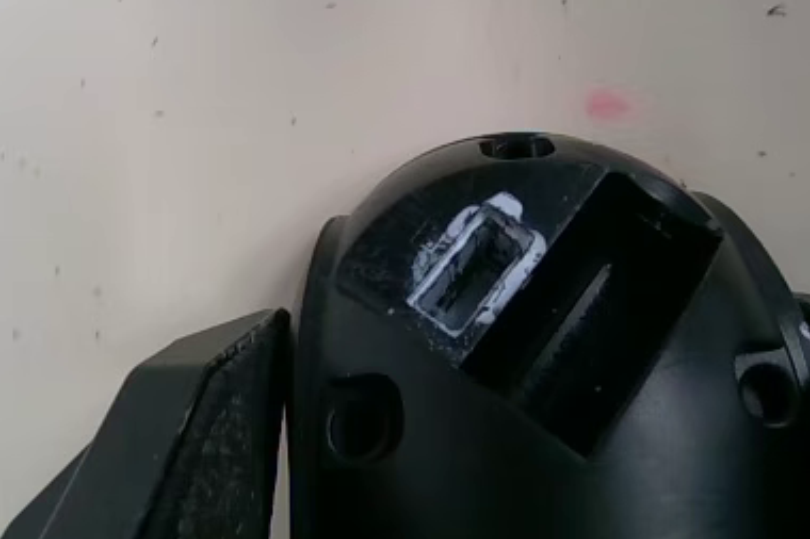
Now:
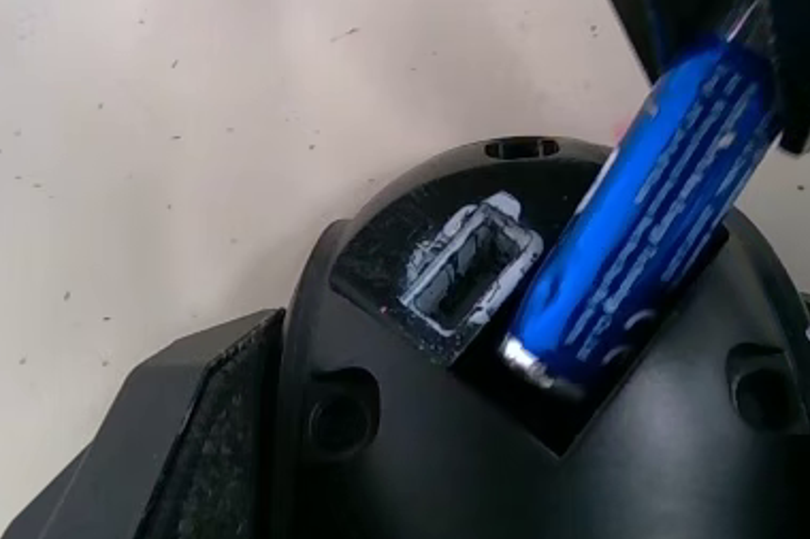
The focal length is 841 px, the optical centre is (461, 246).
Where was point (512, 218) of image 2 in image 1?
moved
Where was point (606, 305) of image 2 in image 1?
moved
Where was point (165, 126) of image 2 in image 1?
[148, 104]
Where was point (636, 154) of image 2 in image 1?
moved
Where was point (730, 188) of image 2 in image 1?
moved
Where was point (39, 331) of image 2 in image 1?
[32, 307]
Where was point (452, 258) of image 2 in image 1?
moved
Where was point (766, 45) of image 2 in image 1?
moved
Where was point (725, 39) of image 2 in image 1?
moved
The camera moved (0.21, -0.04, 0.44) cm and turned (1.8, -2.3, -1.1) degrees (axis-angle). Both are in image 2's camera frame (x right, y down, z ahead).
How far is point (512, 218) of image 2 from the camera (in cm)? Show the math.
Match in image 1: it moved, so can't triangulate
Estimated depth ≈ 8.4 cm
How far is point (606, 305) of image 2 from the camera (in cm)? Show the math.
Match in image 1: it moved, so can't triangulate
Estimated depth ≈ 8.4 cm
